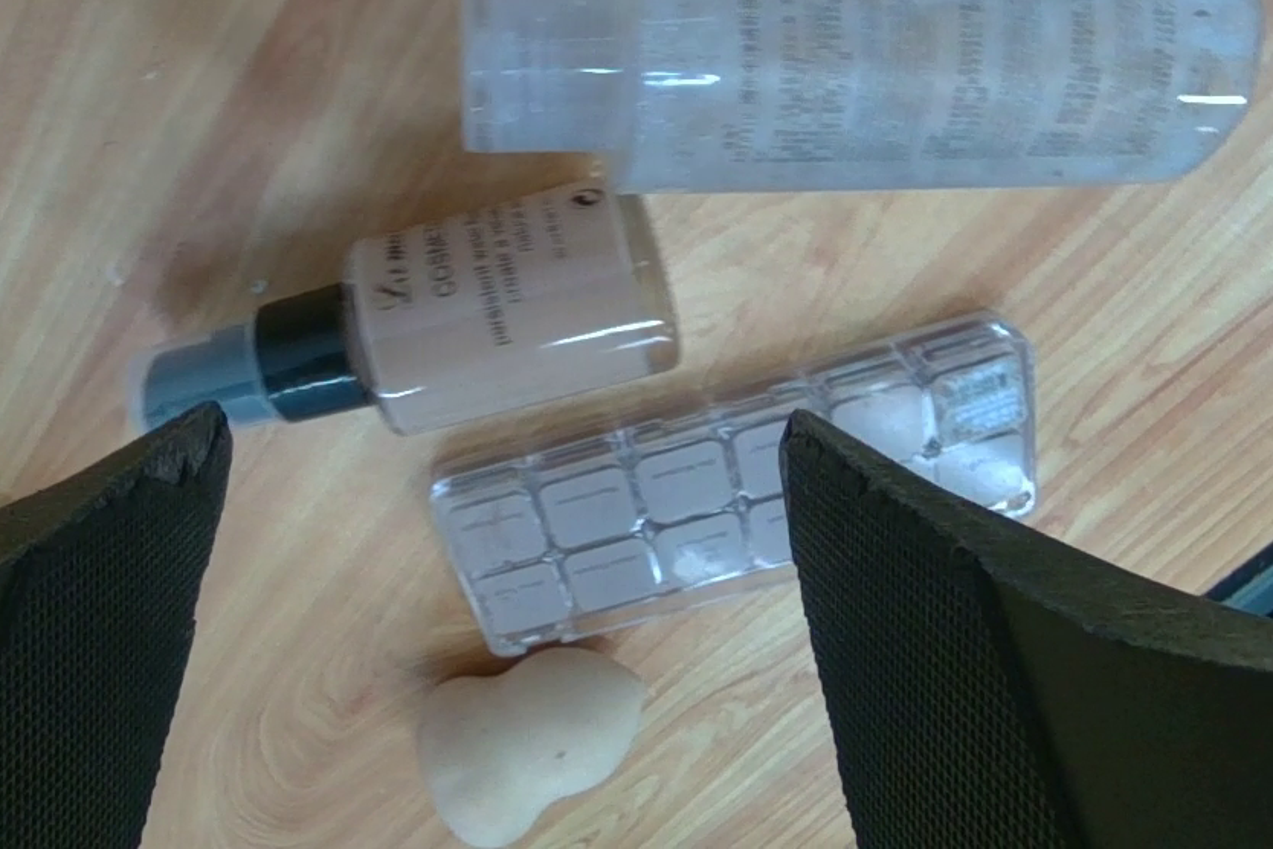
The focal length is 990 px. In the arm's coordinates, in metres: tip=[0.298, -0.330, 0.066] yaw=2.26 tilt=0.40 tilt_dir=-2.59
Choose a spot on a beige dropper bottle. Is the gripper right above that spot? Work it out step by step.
Beige dropper bottle: at (505, 322)
Going straight down, the gripper lands at: (498, 371)
Offset right in the picture ≈ 0.001 m
Offset up in the picture ≈ 0.008 m
Picture right, in the arm's axes = (cos(yaw), sin(yaw)) = (cos(2.26), sin(2.26)) = (-0.636, 0.772)
Picture up, in the arm's axes = (-sin(yaw), cos(yaw)) = (-0.772, -0.636)
Move = offset right · picture right + offset up · picture up = 0.001 · (-0.636, 0.772) + 0.008 · (-0.772, -0.636) = (-0.007, -0.004) m
Goal = tip + move = (0.298, -0.330) + (-0.007, -0.004) = (0.291, -0.334) m
Distance to move = √((-0.007)² + (-0.004)²) = 0.008 m
Lined up (within 0.02 m)? 0.008 < 0.02, so yes
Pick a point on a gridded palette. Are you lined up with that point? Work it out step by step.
Gridded palette: at (733, 484)
Going straight down, the gripper lands at: (498, 371)
Offset right in the picture ≈ 0.052 m
Offset up in the picture ≈ -0.045 m
Picture right, in the arm's axes = (cos(yaw), sin(yaw)) = (cos(2.26), sin(2.26)) = (-0.636, 0.772)
Picture up, in the arm's axes = (-sin(yaw), cos(yaw)) = (-0.772, -0.636)
Move = offset right · picture right + offset up · picture up = 0.052 · (-0.636, 0.772) + (-0.045) · (-0.772, -0.636) = (0.002, 0.069) m
Goal = tip + move = (0.298, -0.330) + (0.002, 0.069) = (0.300, -0.261) m
Distance to move = √(0.002² + 0.069²) = 0.069 m
Lined up (within 0.02 m)? 0.069 ≥ 0.02, so no
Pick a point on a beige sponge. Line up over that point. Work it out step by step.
Beige sponge: at (528, 742)
Going straight down, the gripper lands at: (498, 371)
Offset right in the picture ≈ 0.008 m
Offset up in the picture ≈ -0.106 m
Picture right, in the arm's axes = (cos(yaw), sin(yaw)) = (cos(2.26), sin(2.26)) = (-0.636, 0.772)
Picture up, in the arm's axes = (-sin(yaw), cos(yaw)) = (-0.772, -0.636)
Move = offset right · picture right + offset up · picture up = 0.008 · (-0.636, 0.772) + (-0.106) · (-0.772, -0.636) = (0.077, 0.074) m
Goal = tip + move = (0.298, -0.330) + (0.077, 0.074) = (0.375, -0.256) m
Distance to move = √(0.077² + 0.074²) = 0.107 m
Already lined up (within 0.02 m)? 0.107 ≥ 0.02, so no
